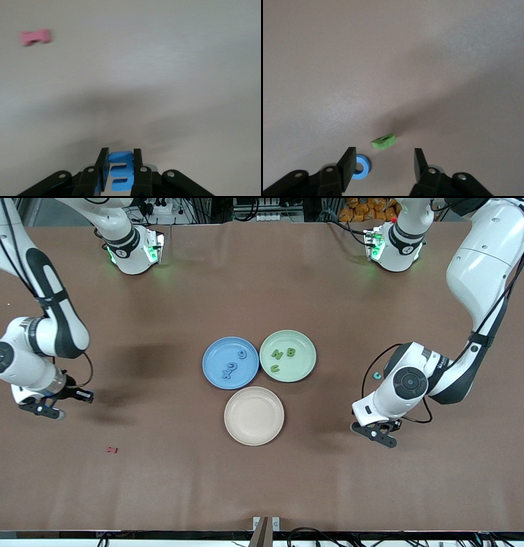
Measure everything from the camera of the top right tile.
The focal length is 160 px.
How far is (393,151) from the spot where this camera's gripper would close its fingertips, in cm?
5.1

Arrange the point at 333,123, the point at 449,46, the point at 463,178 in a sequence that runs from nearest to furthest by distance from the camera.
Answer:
the point at 463,178 → the point at 449,46 → the point at 333,123

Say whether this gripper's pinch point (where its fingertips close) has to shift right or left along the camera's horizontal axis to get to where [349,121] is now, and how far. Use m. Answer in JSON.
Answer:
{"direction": "left", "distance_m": 0.051}

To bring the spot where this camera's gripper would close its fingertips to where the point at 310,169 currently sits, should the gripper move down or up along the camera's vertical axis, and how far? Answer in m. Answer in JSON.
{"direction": "down", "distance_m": 0.038}

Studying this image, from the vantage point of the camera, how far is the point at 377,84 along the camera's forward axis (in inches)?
8.07

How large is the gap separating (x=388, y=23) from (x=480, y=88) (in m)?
0.140

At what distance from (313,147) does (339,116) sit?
0.061m

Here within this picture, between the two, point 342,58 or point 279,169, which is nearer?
point 342,58

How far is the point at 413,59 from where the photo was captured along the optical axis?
198mm

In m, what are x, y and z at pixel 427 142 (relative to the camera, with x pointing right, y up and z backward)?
(0.043, -0.057, -0.208)

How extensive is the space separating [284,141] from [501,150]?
11.70 inches

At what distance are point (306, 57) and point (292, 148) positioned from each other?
0.430ft

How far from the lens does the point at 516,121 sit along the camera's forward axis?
0.197 m

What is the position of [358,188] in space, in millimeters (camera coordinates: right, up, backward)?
(-52, -126, -224)

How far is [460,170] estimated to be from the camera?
8.24 inches

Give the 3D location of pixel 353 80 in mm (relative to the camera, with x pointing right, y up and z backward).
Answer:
(-54, 26, -207)

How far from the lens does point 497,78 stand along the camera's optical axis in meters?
0.193

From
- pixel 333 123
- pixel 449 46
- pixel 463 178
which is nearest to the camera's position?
pixel 463 178

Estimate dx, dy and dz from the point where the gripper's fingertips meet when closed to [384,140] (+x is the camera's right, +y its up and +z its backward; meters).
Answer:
(-0.003, 0.010, -0.042)

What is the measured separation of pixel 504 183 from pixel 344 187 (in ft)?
0.677

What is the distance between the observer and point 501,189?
20.8 cm

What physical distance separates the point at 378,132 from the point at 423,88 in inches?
3.27

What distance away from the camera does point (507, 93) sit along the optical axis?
19.4 cm

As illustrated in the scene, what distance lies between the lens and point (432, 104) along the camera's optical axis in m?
0.202

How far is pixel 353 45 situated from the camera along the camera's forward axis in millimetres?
202
